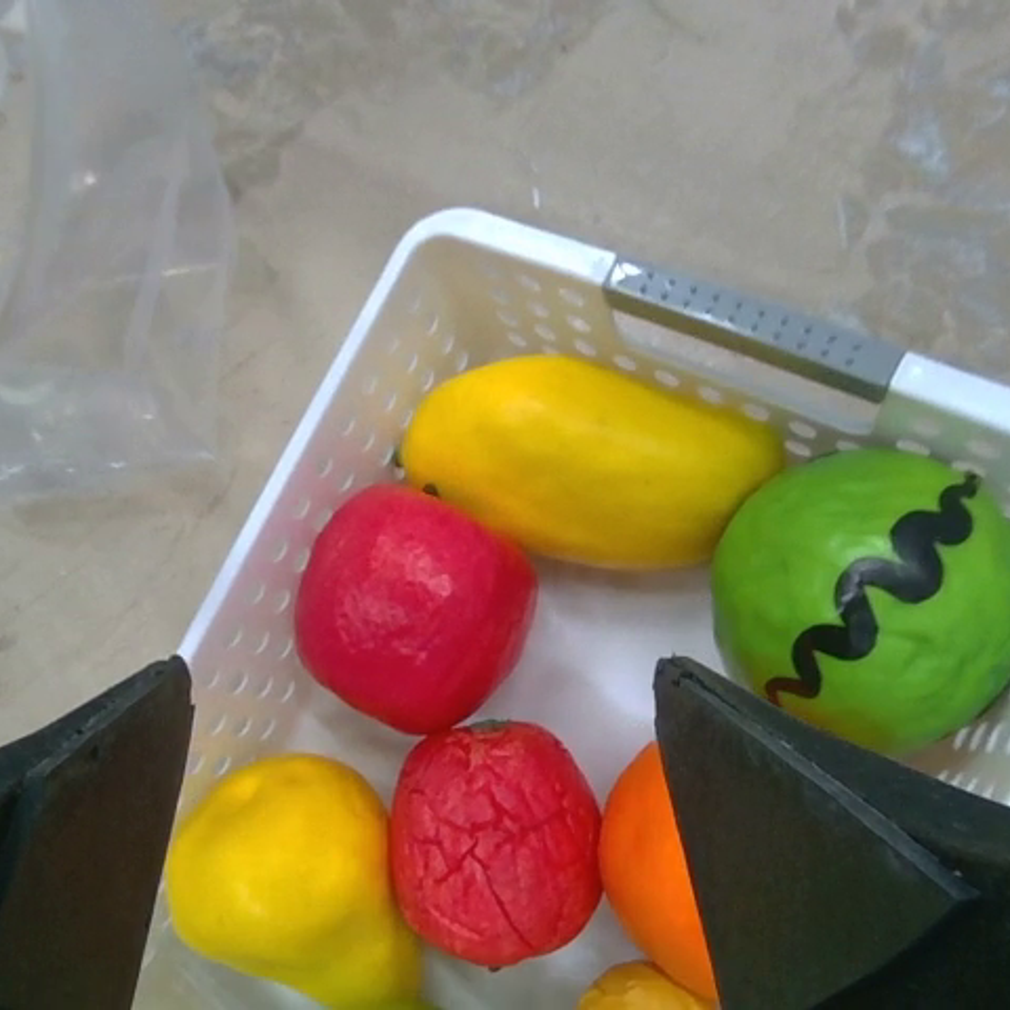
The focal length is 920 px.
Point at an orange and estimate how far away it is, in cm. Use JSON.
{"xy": [640, 863], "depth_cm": 23.7}
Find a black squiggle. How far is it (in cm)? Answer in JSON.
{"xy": [857, 607], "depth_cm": 21.5}
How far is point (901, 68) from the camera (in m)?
0.330
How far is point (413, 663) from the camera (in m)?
0.260
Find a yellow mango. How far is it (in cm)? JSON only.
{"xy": [588, 461], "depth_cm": 27.3}
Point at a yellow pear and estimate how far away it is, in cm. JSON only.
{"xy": [293, 874], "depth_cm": 25.8}
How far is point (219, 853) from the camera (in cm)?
26.5
